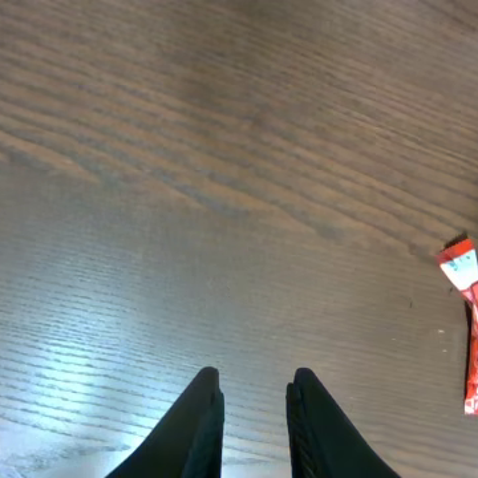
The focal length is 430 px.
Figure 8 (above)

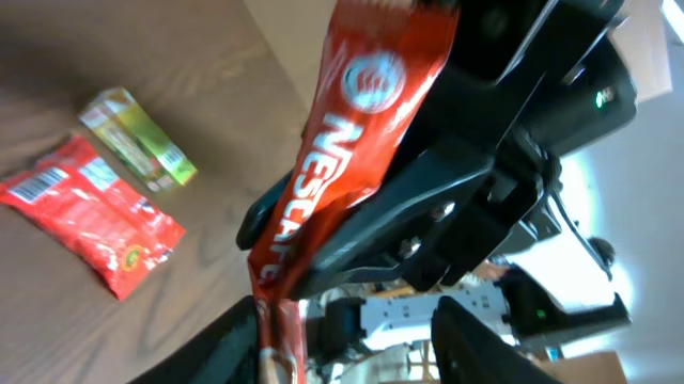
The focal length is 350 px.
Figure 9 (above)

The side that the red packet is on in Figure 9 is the left.
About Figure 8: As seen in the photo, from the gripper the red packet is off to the right.
